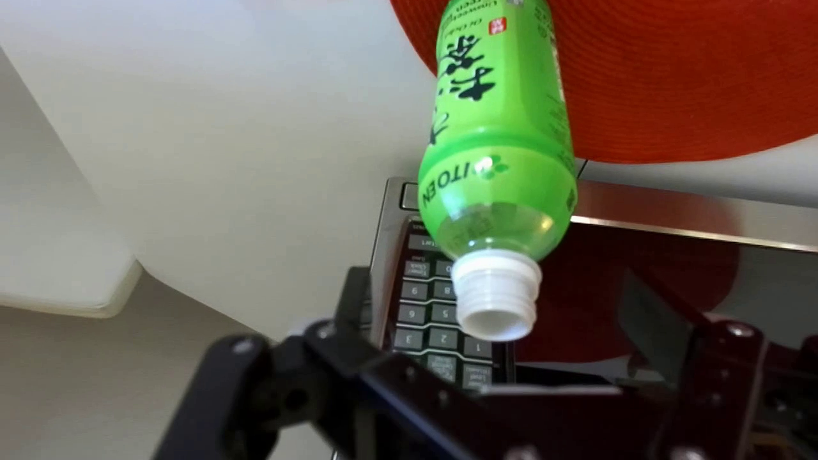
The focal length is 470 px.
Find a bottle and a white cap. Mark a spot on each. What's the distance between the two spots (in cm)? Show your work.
Bottle: pixel (495, 174), depth ≈ 16.7 cm
White cap: pixel (495, 273), depth ≈ 15.6 cm
Gap in the image plane ≈ 3.4 cm
Depth gap = 16.7 - 15.6 = 1.1 cm
Distance = √(gap in the image plane² + depth gap²) = √(3.4² + 1.1²) = 3.6 cm
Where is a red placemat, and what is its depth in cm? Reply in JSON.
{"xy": [691, 71], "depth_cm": 29.2}
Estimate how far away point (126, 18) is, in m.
0.322
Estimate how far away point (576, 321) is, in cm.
28.9
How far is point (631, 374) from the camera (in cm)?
27.6
